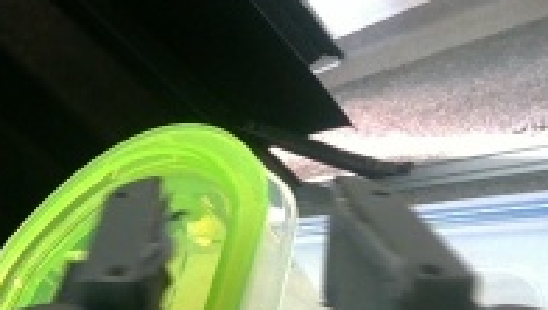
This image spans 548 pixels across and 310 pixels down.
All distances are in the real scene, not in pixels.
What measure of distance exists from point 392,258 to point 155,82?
142.5 centimetres

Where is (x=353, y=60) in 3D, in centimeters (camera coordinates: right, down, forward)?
(24.0, -29.4, 197.0)

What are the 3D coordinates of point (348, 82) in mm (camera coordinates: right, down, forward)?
(217, -218, 1911)

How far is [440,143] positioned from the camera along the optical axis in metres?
1.522

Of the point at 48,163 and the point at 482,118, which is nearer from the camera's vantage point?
the point at 48,163

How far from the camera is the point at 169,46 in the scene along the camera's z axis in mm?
1479

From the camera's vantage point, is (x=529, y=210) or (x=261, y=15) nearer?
(x=529, y=210)

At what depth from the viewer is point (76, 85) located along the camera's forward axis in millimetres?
1348

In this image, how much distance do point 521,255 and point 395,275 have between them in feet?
0.269

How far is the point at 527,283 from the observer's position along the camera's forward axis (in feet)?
0.467

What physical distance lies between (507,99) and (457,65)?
21.7 cm

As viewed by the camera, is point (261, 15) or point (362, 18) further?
point (362, 18)

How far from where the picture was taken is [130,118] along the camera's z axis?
1.454 metres

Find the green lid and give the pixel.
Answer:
[23,269]

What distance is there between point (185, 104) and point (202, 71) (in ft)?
0.331

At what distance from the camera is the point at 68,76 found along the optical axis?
1.334 metres

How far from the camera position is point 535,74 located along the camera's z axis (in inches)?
58.33

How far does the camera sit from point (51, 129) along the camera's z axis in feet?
4.321
